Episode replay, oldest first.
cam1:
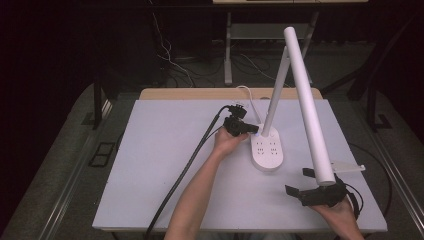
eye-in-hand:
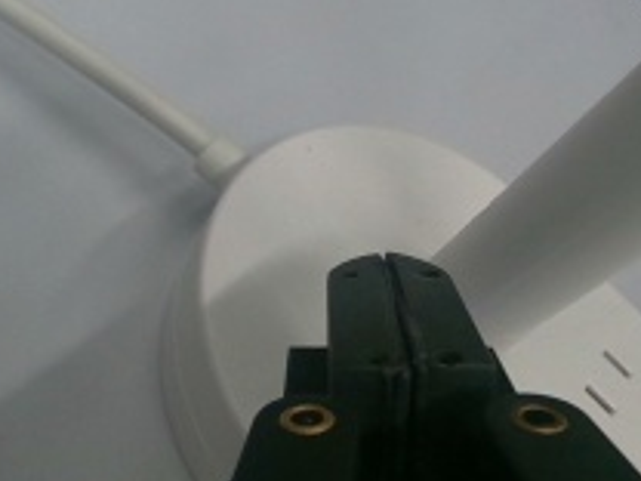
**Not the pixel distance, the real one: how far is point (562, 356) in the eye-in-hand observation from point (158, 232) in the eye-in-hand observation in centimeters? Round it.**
9 cm

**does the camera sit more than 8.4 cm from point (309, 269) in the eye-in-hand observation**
yep

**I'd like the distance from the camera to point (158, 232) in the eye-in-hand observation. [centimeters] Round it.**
15 cm

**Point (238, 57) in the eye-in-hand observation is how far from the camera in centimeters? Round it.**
20 cm

